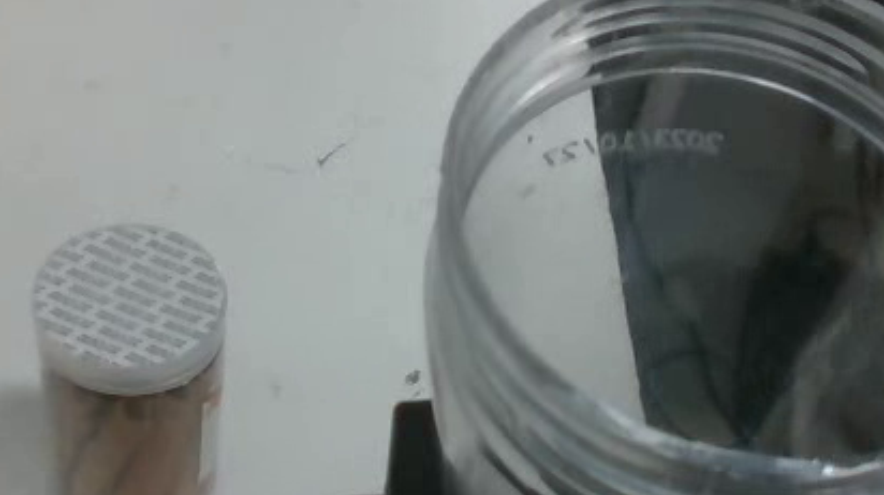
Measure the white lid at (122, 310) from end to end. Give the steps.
True span ≈ 6.1 cm
Edges: (33, 310), (224, 310)
Apparent span = 224 - 33 = 191 px
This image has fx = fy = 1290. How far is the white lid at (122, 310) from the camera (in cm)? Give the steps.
Distance = focal length · true span / apparent span = 1290 · 6.1 / 191 = 41.2 cm
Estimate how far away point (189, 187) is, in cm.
63.4
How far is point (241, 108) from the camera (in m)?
0.674
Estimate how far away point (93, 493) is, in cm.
48.5
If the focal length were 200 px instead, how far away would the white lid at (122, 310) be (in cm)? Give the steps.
Distance = focal length · true span / apparent span = 200 · 6.1 / 191 = 6.4 cm
